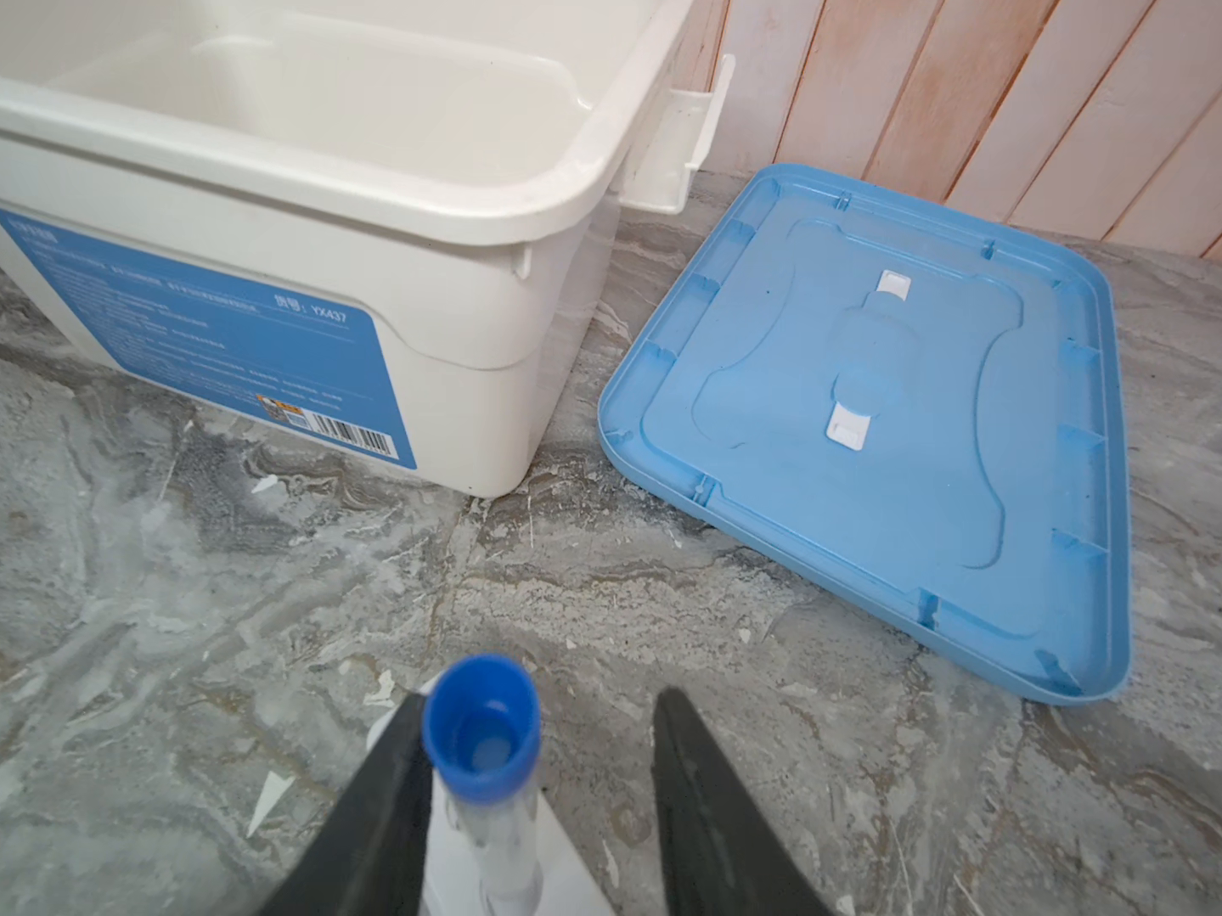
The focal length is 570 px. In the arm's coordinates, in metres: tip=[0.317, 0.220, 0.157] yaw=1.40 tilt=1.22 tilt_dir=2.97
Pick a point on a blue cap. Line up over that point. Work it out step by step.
Blue cap: at (482, 712)
Going straight down, the gripper lands at: (534, 721)
Error right in the image ≈ -0.008 m
Error up in the image ≈ -0.002 m
Image right, in the arm's axes = (cos(yaw), sin(yaw)) = (cos(1.40), sin(1.40)) = (0.170, 0.985)
Image up, in the arm's axes = (-sin(yaw), cos(yaw)) = (-0.985, 0.170)
Move = error right × image right + error up × image up = -0.008 × (0.170, 0.985) + (-0.002) × (-0.985, 0.170) = (0.001, -0.008) m
Target = tip + move = (0.317, 0.220) + (0.001, -0.008) = (0.318, 0.212) m
Length of the move = √(0.001² + (-0.008)²) = 0.008 m
Lined up already (within 0.02 m)? 0.008 < 0.02, so yes
